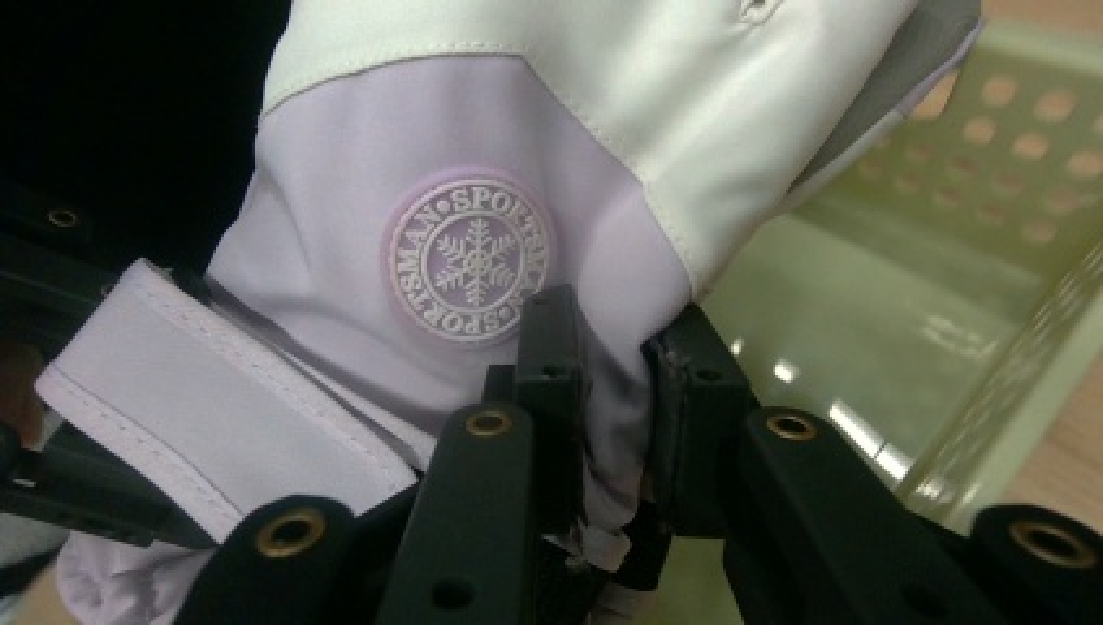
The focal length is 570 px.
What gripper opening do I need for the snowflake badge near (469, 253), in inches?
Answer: 0.9 inches wide.
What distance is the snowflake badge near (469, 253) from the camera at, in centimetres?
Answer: 8.6 centimetres, roughly.
